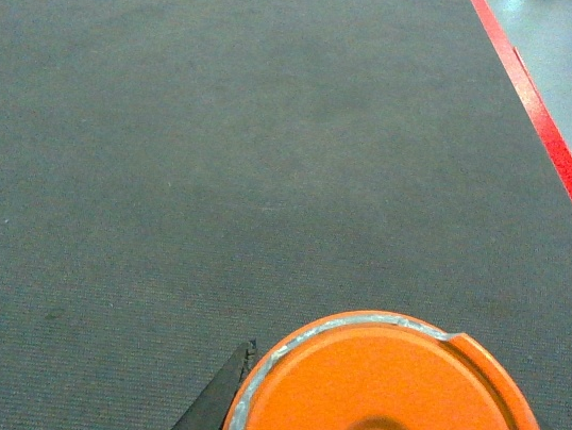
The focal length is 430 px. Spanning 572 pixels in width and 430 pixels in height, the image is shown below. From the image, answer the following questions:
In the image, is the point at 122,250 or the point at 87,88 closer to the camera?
the point at 122,250

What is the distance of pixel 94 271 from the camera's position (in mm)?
291

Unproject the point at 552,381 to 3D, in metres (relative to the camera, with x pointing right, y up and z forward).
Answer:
(0.163, -0.102, 0.247)

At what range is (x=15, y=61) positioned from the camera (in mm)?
493

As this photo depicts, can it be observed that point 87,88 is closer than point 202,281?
No

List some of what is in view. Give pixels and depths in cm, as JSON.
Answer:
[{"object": "orange cap", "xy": [385, 403], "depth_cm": 6.1}]

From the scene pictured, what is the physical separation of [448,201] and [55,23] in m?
0.53

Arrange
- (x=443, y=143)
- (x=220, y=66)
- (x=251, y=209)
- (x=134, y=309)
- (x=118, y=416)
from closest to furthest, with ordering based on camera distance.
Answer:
(x=118, y=416) → (x=134, y=309) → (x=251, y=209) → (x=443, y=143) → (x=220, y=66)

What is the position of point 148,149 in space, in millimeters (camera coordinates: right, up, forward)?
(-123, 58, 390)

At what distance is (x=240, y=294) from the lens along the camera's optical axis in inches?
11.11

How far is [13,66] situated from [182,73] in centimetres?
18.0

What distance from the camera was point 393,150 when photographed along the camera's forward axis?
40.7cm

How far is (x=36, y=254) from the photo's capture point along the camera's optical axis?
300 millimetres

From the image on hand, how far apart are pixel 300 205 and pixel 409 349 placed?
0.919 feet

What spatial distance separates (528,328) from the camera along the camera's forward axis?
27.2 cm

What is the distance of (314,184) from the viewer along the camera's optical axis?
1.192 ft

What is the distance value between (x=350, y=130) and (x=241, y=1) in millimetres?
360

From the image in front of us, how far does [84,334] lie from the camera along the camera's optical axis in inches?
10.18
